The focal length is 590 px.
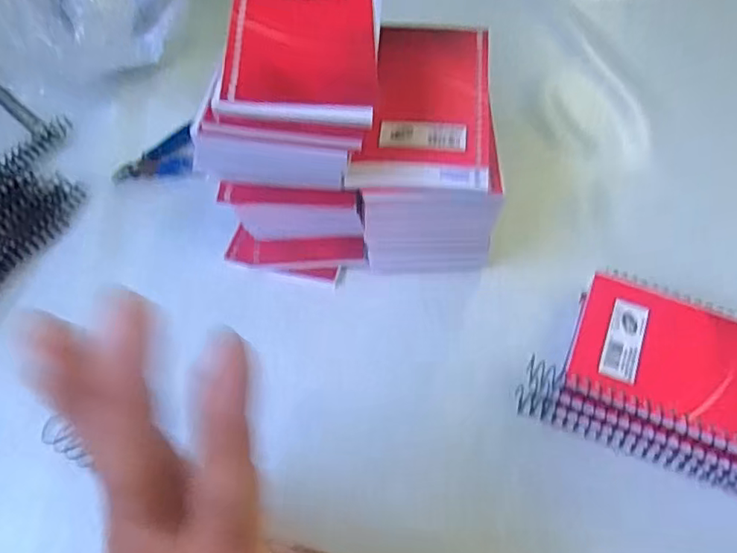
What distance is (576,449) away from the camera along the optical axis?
0.331 m

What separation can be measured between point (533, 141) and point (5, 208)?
410 mm

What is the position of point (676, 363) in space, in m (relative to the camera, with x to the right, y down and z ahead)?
(0.169, 0.048, 0.321)

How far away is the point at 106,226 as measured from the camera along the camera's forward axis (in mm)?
428

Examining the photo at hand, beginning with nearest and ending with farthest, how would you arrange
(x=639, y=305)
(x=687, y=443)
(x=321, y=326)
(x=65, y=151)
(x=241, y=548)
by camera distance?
1. (x=241, y=548)
2. (x=687, y=443)
3. (x=639, y=305)
4. (x=321, y=326)
5. (x=65, y=151)

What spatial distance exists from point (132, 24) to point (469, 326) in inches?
15.40

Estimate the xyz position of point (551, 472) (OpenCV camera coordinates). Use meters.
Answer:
(0.101, 0.108, 0.323)

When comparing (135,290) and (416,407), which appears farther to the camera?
(135,290)

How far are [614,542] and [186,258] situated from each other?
31.6 cm

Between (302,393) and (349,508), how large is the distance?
73 millimetres

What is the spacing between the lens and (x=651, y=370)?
12.52 inches

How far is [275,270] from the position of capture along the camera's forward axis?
403 millimetres

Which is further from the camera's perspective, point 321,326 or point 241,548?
point 321,326

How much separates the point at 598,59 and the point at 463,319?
32.6cm

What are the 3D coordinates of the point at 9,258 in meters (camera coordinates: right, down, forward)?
(-0.251, -0.013, 0.410)

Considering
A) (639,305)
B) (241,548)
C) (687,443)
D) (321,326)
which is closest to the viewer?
(241,548)

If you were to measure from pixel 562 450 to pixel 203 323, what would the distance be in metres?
0.234

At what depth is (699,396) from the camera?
0.308 meters

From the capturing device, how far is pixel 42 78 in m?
0.491

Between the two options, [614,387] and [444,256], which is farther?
[444,256]

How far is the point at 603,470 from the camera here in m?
0.323

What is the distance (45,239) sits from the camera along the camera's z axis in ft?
1.383

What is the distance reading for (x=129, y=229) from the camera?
426 mm
